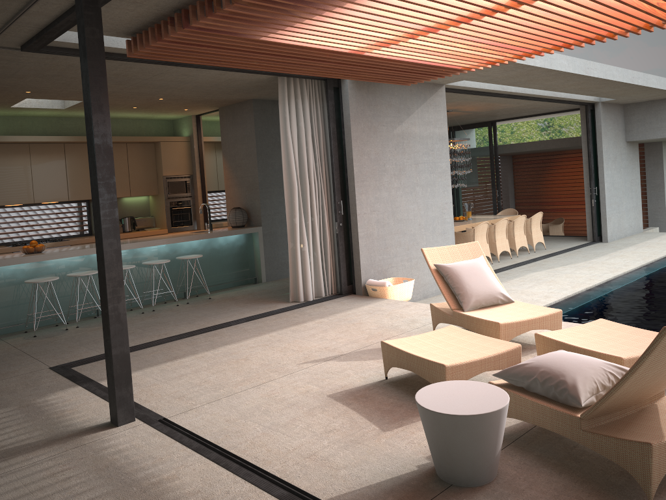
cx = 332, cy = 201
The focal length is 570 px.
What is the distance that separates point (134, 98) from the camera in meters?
8.39

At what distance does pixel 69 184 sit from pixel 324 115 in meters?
4.56

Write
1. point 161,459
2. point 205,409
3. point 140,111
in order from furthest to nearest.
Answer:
point 140,111, point 205,409, point 161,459

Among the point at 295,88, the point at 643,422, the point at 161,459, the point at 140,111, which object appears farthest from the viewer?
the point at 140,111

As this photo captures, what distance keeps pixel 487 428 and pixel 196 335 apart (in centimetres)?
412

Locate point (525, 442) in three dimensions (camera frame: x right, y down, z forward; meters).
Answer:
(1.08, 1.35, 3.24)

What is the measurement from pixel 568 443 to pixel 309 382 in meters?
1.97

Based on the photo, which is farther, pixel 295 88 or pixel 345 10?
pixel 295 88

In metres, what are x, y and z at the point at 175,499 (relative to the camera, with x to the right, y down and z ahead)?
(-0.78, 1.48, 2.86)

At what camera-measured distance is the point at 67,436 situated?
3.72m

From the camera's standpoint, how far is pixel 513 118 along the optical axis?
51.5 feet

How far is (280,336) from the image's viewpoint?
5.90 m

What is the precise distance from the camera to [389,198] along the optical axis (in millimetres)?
8141

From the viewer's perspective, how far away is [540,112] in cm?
1491

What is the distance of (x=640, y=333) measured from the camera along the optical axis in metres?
4.21

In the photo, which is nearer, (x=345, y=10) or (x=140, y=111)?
(x=345, y=10)

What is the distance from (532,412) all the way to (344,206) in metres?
4.93

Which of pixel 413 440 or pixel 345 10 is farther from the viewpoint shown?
pixel 345 10

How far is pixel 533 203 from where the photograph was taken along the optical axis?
19443 millimetres

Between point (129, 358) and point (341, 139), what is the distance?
4.63 metres

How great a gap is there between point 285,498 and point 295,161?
510cm

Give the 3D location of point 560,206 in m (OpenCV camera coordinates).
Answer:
(7.42, 0.16, 18.77)

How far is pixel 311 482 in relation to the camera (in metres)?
2.97
